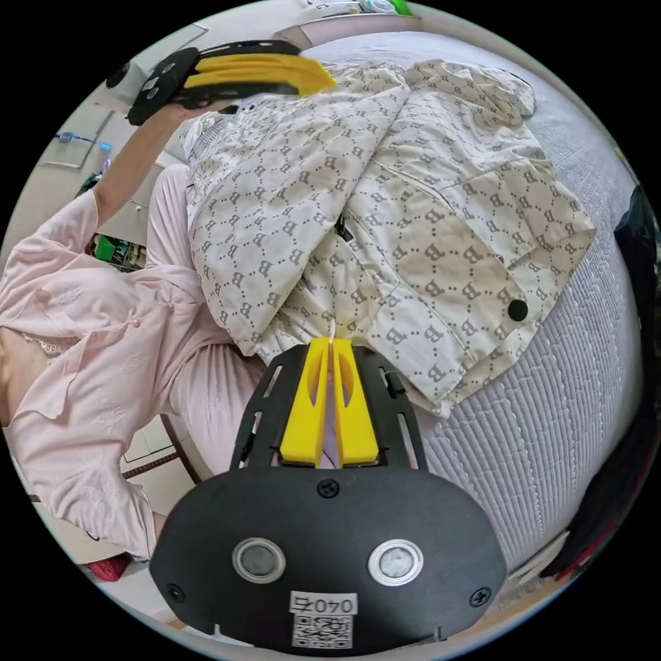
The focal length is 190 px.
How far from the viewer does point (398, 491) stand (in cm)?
4.1

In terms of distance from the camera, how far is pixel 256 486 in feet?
0.14

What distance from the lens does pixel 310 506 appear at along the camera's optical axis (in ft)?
0.13

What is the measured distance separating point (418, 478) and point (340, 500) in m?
0.02

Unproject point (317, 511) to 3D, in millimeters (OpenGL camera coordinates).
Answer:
(-3, -45, -38)

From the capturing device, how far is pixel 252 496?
40 mm

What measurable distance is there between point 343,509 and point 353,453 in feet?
0.07

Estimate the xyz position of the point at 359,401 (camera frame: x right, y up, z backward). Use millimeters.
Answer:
(12, -27, -78)

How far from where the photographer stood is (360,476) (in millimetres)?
46

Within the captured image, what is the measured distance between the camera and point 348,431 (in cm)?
6.6

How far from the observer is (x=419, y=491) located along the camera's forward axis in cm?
4.1

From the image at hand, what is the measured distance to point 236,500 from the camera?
0.04m

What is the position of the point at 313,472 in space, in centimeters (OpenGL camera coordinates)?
(-0.5, -3.9, -4.7)

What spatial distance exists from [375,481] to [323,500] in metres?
0.01

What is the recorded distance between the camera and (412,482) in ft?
0.14
